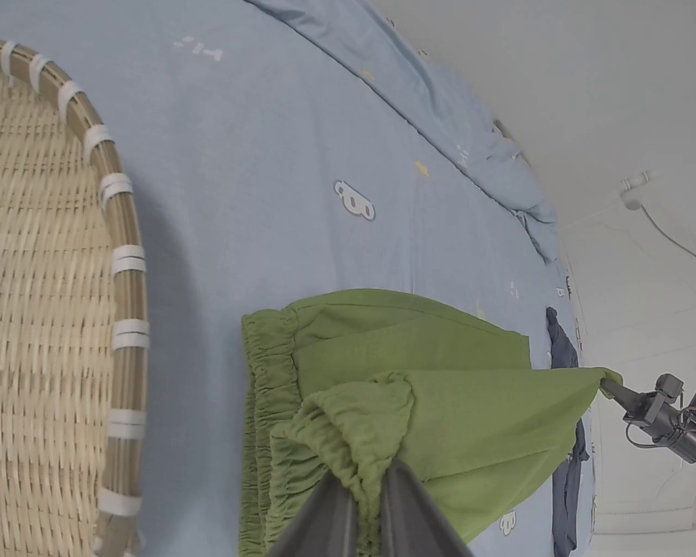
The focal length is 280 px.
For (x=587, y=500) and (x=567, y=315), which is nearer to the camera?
(x=587, y=500)

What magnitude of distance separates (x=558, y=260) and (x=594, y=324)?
304 mm

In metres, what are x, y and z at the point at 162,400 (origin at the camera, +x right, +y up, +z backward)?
(-0.098, -0.060, -0.124)

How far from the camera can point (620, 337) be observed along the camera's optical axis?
760mm

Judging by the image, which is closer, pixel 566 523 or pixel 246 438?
pixel 246 438

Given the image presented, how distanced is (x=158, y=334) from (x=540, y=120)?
193.5 cm

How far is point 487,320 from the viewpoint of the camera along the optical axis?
1.253 ft

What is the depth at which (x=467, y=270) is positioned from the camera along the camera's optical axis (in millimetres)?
394

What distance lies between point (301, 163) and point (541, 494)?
0.630 m

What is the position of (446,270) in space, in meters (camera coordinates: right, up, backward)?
(0.126, 0.013, -0.354)

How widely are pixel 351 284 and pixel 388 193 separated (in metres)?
0.146

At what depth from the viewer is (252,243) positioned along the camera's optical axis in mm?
195

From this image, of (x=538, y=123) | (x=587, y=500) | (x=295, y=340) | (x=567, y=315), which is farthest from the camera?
(x=538, y=123)

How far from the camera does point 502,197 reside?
641 mm

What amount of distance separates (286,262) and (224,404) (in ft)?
0.348

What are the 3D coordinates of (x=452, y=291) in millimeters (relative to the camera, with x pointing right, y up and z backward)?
(132, -14, -344)

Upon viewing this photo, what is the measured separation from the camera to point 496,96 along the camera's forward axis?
128.0 centimetres

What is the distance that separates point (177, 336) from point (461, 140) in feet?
1.940

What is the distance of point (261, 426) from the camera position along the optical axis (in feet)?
0.456

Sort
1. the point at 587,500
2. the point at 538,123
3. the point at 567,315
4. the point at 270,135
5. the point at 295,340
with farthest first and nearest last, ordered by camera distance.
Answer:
the point at 538,123, the point at 567,315, the point at 587,500, the point at 270,135, the point at 295,340

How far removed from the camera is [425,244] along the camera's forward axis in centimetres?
34.1

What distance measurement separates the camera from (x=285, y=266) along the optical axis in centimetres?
20.5

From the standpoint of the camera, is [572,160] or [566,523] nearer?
[566,523]
